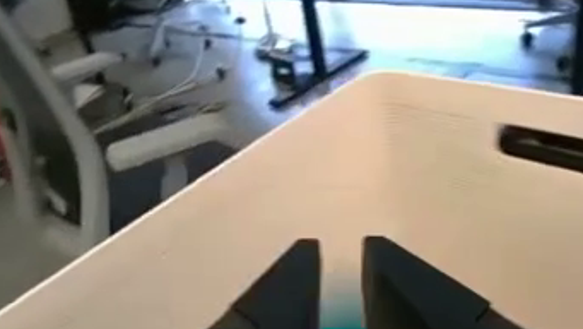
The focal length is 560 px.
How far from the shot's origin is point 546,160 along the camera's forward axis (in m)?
0.380

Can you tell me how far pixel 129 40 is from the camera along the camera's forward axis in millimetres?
3940

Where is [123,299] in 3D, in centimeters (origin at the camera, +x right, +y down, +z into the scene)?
(-9.8, 7.8, 31.8)

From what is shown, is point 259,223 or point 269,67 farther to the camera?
point 269,67

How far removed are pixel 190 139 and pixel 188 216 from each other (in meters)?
0.780

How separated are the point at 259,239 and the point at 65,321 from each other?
0.471 feet

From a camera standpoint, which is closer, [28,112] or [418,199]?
[418,199]

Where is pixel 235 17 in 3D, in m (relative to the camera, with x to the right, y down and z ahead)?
(-0.417, -1.071, 4.078)

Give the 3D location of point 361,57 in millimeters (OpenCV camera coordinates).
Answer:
(414, -634, 3313)

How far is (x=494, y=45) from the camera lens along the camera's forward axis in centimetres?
311.4

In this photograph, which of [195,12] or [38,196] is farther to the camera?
[195,12]

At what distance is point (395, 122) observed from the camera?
446mm

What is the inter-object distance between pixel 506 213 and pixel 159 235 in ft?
0.840

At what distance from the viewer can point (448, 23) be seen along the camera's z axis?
3571mm

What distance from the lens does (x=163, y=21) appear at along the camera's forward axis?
4046 millimetres

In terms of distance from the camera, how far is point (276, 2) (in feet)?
13.285

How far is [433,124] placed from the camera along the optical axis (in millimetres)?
427

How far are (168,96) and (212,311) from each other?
307.5 centimetres

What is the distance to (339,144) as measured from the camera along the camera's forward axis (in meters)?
0.434

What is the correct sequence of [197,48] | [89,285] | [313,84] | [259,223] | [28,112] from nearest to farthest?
[89,285]
[259,223]
[28,112]
[313,84]
[197,48]

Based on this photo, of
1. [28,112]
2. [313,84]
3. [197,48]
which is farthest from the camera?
[197,48]

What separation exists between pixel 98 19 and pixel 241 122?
1.539 meters

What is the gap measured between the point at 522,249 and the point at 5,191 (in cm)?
284.1
